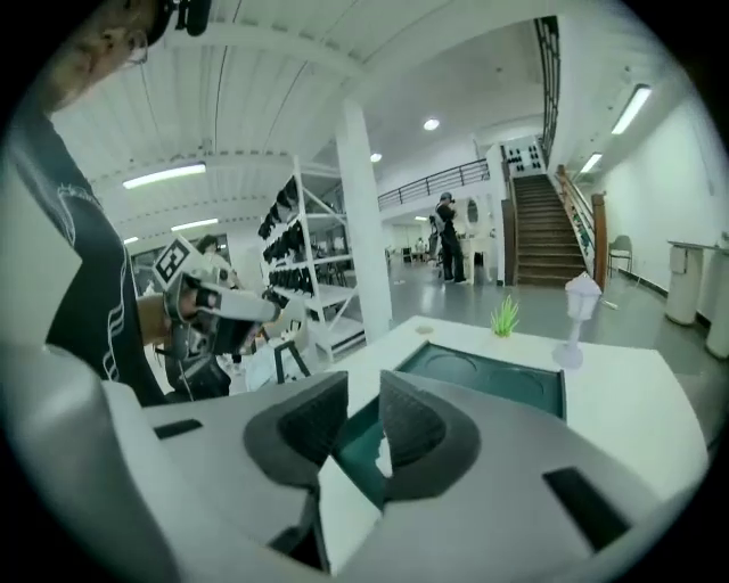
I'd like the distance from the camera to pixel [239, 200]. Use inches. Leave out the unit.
126.1
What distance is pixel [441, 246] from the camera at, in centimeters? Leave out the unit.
290.2
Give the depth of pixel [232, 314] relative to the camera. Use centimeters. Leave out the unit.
17.6
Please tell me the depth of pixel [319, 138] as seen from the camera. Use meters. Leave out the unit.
1.771
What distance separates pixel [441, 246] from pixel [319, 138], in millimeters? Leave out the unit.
2561
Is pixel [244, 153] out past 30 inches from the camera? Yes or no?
Yes.
